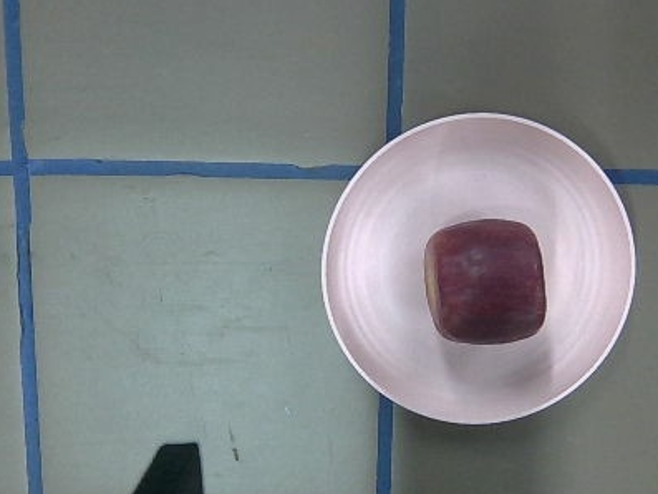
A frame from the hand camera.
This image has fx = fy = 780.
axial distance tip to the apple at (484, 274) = 0.272 metres.
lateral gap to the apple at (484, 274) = 0.041 metres right.
